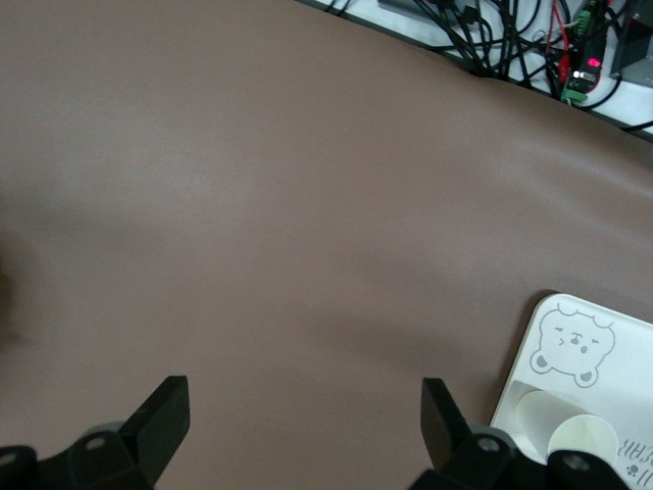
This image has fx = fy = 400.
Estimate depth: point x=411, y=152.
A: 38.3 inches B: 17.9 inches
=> B
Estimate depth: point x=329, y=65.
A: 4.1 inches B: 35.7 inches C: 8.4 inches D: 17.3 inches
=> D
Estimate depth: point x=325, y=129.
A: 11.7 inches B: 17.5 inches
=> B
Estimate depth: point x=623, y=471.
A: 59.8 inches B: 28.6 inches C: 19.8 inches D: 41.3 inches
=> C
